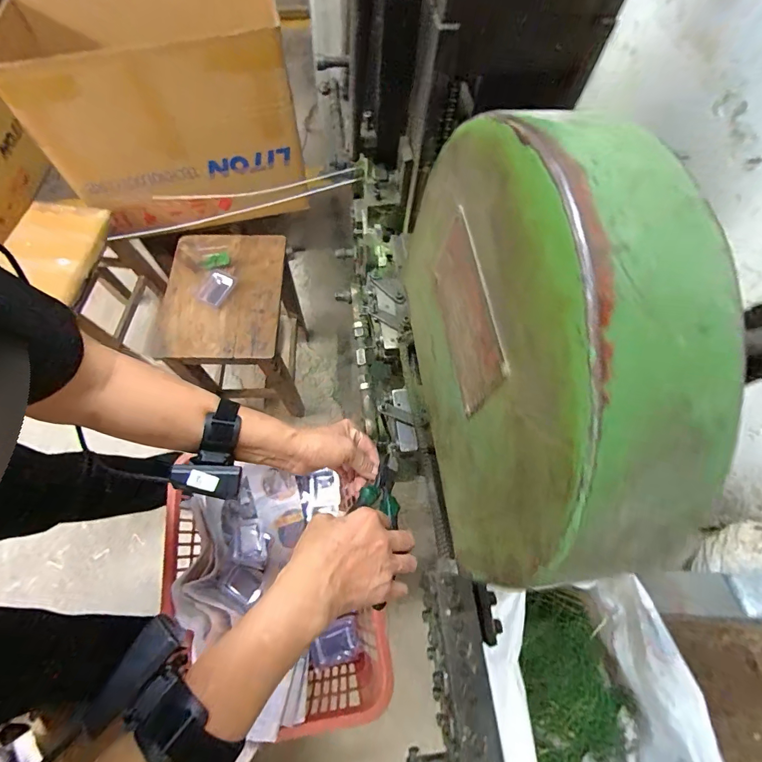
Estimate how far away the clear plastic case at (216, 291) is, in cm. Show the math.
Opposite edges: (228, 272), (207, 305)
Actual size ~ 8.4 cm
Size in pixels = sqrt((228 - 207)**2 + (305 - 272)**2) = 39 px
Focal length ~ 390 px
Distance from the camera = focal length * actual size / size in pixels = 390 * 8.4 / 39 = 84.0 cm
